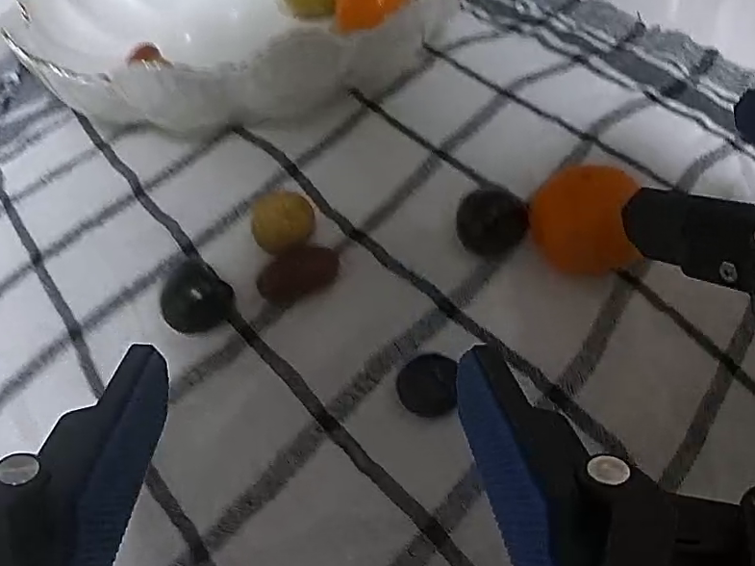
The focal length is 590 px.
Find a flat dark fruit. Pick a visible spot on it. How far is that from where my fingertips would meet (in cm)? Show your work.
Where the fingertips would meet: pixel (310, 358), depth ≈ 13.1 cm
Flat dark fruit: pixel (427, 385), depth ≈ 17.9 cm
Forward = object depth - fingertip depth = 17.9 - 13.1 = 4.8 cm
Right of the fingertips ≈ 3.7 cm
Down from the fingertips ≈ 2.3 cm
Distance = sqrt(forward^2 + right^2 + down^2) = sqrt(4.8^2 + 3.7^2 + 2.3^2) = 6.5 cm
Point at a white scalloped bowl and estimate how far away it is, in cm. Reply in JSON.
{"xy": [223, 99], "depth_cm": 25.4}
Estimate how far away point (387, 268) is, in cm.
22.9
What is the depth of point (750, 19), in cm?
33.9
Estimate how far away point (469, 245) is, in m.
0.220
